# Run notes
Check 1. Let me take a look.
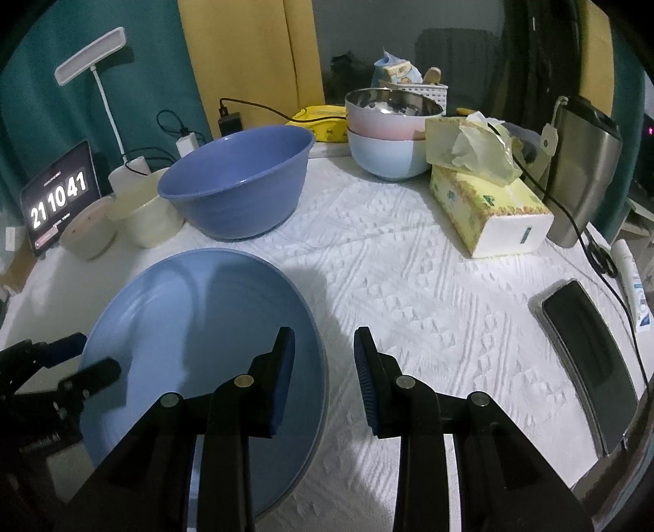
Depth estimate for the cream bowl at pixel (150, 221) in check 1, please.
Approx. 22.8 cm.
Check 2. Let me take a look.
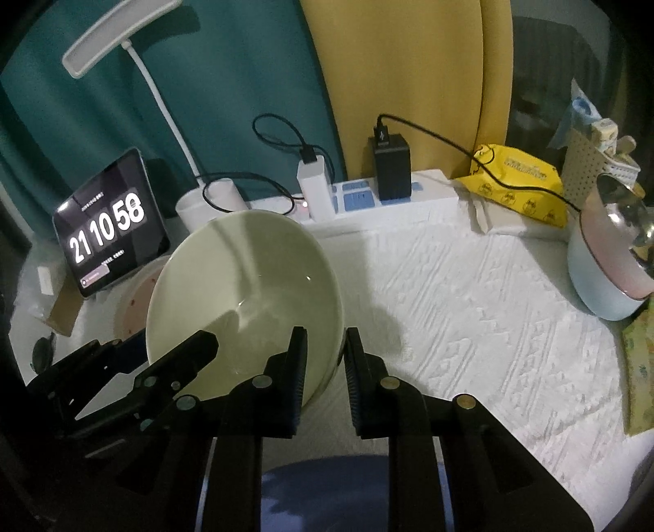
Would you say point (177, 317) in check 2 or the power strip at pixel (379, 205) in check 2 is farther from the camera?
The power strip at pixel (379, 205) in check 2.
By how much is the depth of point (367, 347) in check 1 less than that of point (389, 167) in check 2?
13.5 cm.
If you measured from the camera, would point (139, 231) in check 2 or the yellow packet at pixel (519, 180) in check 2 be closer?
The yellow packet at pixel (519, 180) in check 2.
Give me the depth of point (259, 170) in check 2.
Approx. 31.1 cm.
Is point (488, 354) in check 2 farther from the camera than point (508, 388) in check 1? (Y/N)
Y.
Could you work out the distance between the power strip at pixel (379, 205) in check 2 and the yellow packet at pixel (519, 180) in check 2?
Approx. 16.4 cm.
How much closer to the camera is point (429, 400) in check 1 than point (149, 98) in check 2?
13.9 cm.
